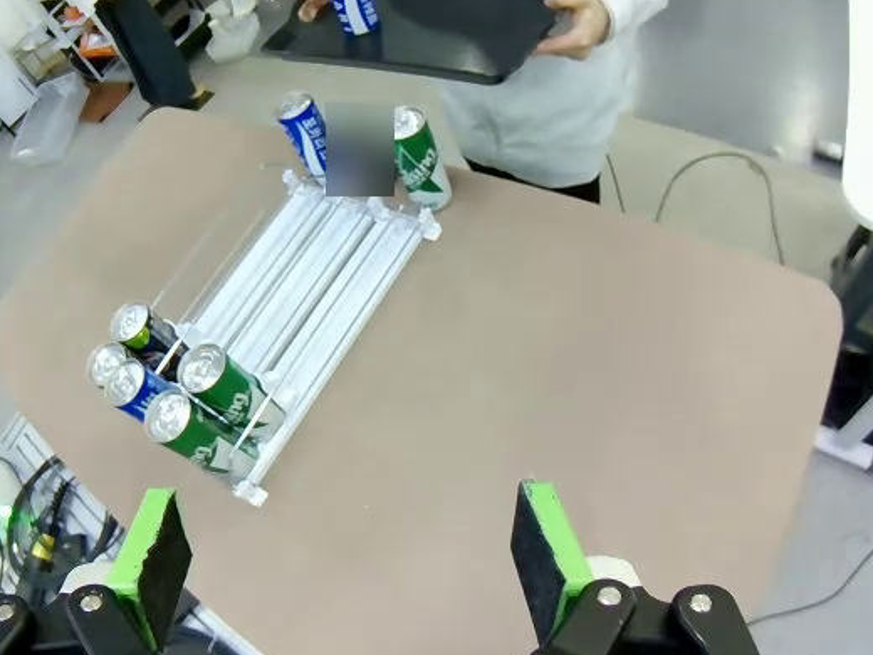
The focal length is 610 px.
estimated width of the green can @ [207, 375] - 1.9 in
